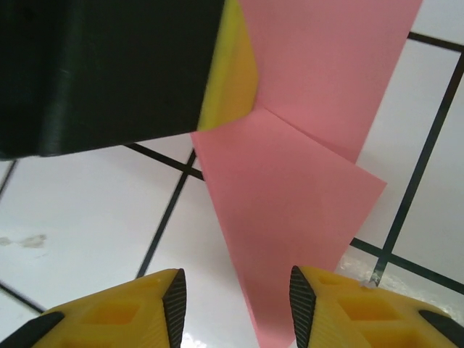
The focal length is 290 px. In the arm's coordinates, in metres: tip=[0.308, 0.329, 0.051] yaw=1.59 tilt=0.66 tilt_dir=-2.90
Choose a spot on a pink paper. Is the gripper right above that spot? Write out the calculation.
Pink paper: pixel (328, 54)
Where the gripper would land: (252, 266)
Offset right in the picture ≈ 0.041 m
Offset up in the picture ≈ 0.100 m
Picture right, in the arm's axes = (cos(yaw), sin(yaw)) = (cos(1.59), sin(1.59)) = (-0.019, 1.000)
Picture up, in the arm's axes = (-sin(yaw), cos(yaw)) = (-1.000, -0.019)
Move = offset right × picture right + offset up × picture up = 0.041 × (-0.019, 1.000) + 0.100 × (-1.000, -0.019) = (-0.101, 0.039) m
Target = tip + move = (0.308, 0.329) + (-0.101, 0.039) = (0.207, 0.368) m
Length of the move = √((-0.101)² + 0.039²) = 0.108 m
Lined up (within 0.02 m)? 0.108 ≥ 0.02, so no
